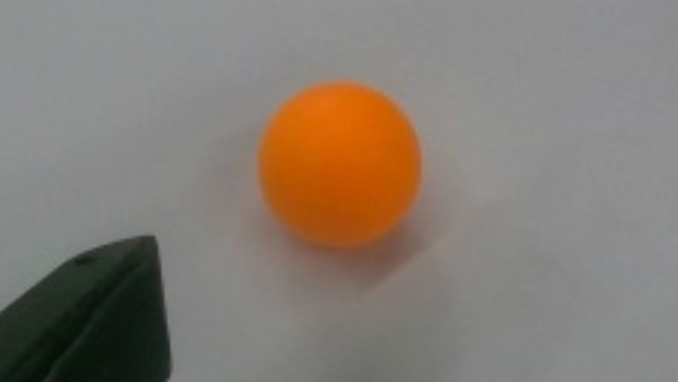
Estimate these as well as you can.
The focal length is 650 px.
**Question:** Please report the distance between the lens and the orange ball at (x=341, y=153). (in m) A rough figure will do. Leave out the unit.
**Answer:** 0.15

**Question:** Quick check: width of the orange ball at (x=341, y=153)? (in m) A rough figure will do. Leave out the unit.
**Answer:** 0.04

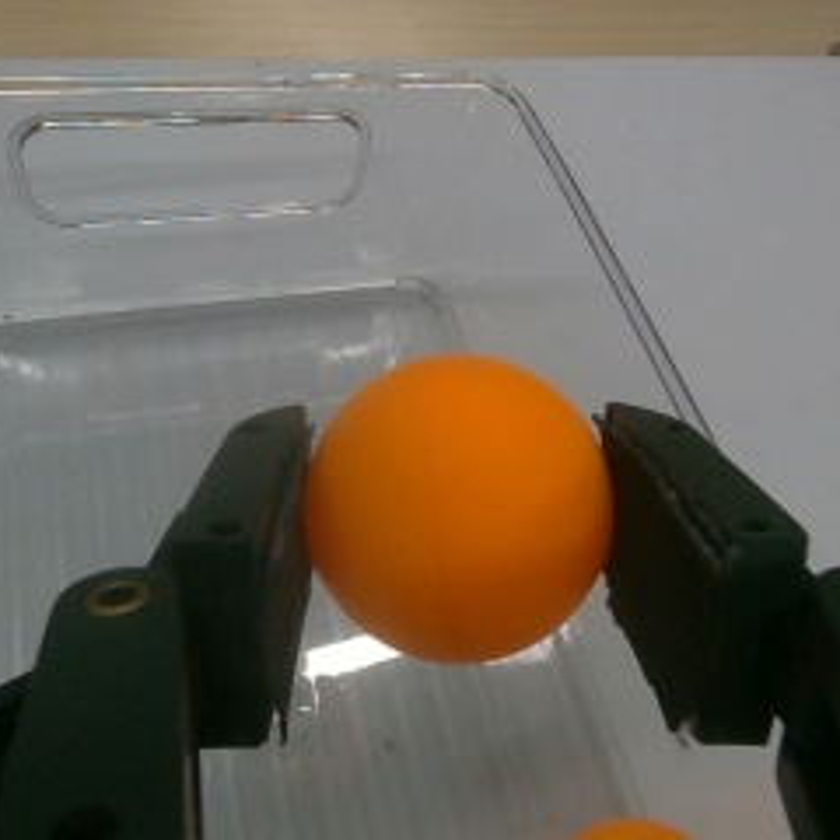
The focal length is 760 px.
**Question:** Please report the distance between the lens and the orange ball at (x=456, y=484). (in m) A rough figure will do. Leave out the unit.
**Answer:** 0.08

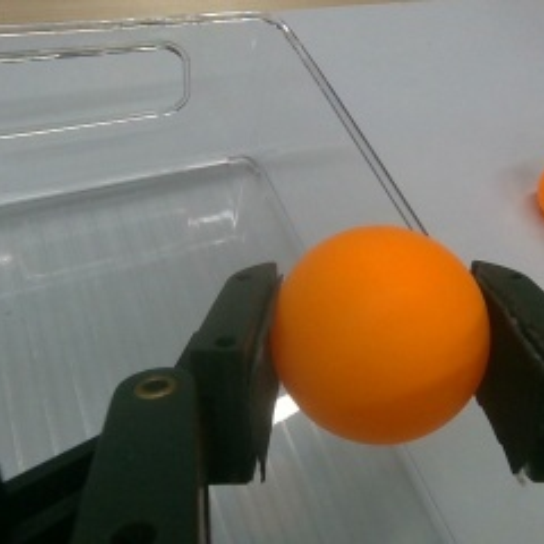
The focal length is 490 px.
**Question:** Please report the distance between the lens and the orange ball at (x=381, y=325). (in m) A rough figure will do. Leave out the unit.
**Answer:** 0.07

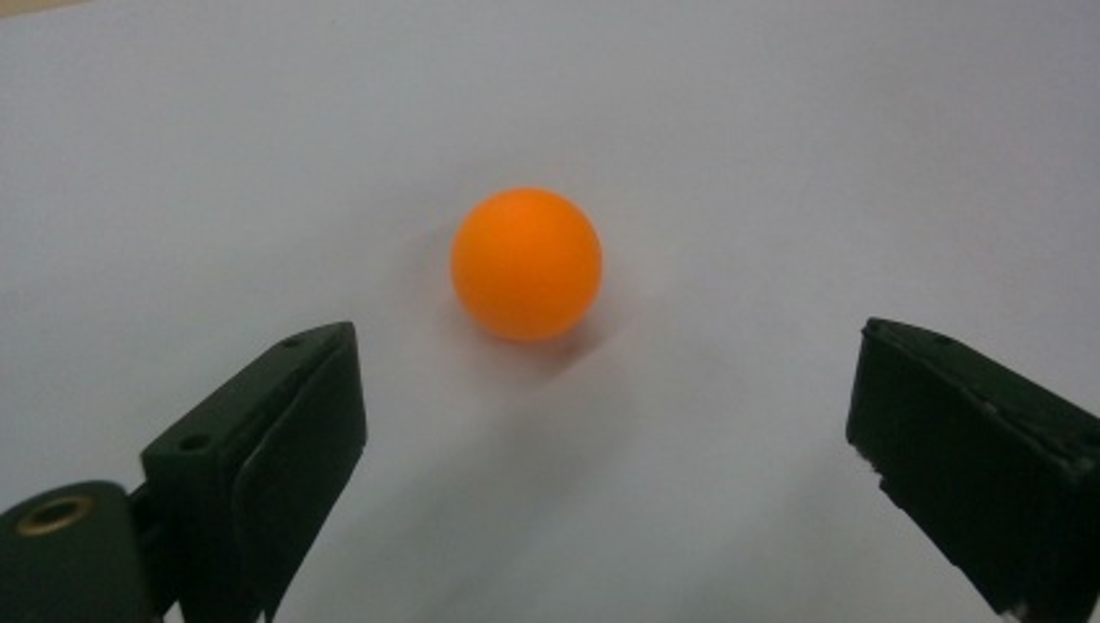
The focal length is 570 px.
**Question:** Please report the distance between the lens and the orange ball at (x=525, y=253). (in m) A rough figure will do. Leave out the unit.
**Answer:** 0.14

